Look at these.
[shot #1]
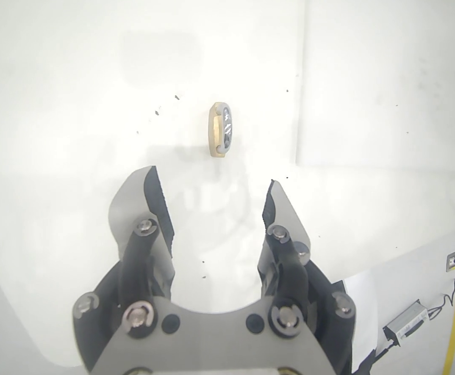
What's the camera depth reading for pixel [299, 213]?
0.233 m
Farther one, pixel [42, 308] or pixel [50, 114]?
Pixel [42, 308]
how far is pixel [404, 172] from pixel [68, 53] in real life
0.384 m
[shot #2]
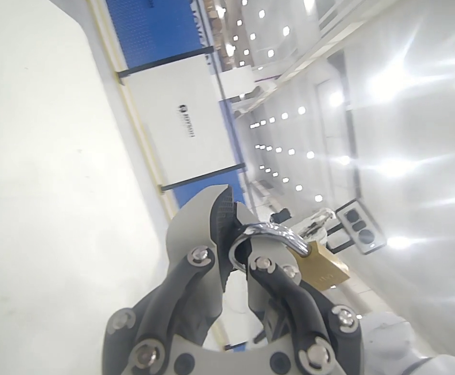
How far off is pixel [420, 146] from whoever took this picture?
3.696 m
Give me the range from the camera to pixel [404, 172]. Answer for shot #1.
0.251 m
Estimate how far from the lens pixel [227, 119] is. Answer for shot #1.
0.138 m
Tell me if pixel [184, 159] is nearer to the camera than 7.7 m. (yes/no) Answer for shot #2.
Yes
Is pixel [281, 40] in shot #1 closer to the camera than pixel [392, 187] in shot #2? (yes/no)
Yes
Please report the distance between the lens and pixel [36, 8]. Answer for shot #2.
0.374 m
